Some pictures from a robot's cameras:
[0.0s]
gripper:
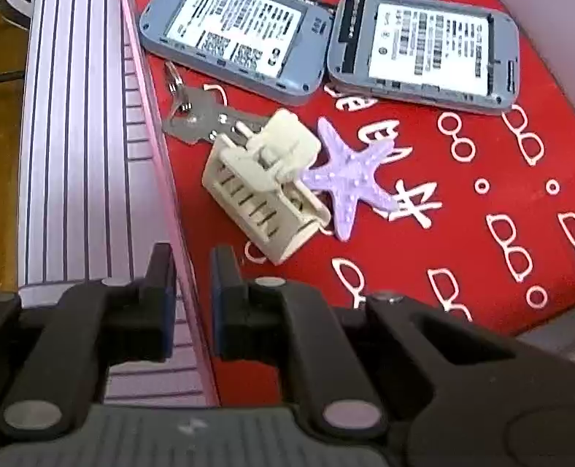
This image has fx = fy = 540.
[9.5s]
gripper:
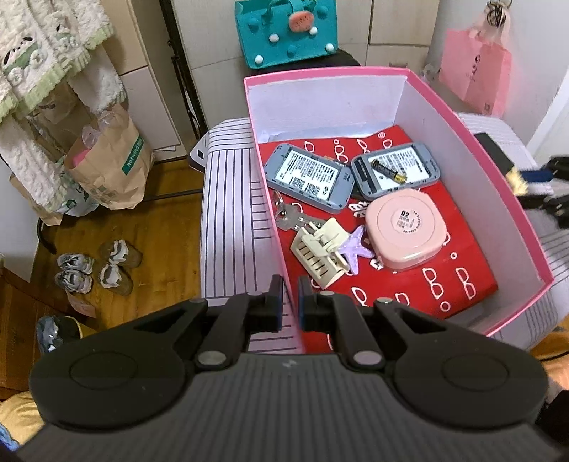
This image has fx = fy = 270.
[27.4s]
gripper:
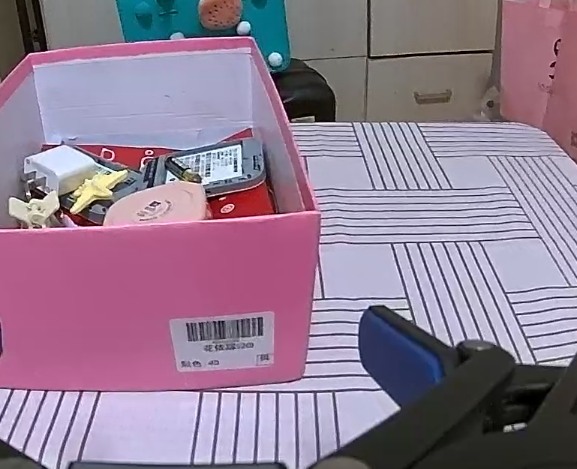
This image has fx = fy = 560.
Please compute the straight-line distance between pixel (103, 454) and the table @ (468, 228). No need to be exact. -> Around 31 cm
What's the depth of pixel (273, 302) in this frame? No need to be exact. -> Around 27 cm
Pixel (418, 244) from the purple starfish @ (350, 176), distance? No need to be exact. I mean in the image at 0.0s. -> Around 4 cm
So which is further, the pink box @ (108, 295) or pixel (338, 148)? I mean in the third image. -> Pixel (338, 148)
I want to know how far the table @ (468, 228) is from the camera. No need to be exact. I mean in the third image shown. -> Around 43 cm
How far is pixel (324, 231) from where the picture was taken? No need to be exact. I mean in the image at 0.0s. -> Around 24 cm
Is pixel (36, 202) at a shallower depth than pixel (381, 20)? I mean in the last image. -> Yes
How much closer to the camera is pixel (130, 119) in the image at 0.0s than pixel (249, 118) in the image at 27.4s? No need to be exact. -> 25 cm
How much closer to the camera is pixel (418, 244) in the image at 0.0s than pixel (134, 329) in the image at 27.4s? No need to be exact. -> 4 cm
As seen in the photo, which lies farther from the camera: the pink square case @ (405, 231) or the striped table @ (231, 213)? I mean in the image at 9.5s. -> The striped table
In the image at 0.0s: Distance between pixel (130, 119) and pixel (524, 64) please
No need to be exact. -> Around 21 cm
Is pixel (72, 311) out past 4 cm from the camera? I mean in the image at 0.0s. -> Yes
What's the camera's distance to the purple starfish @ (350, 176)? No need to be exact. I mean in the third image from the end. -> Around 23 cm
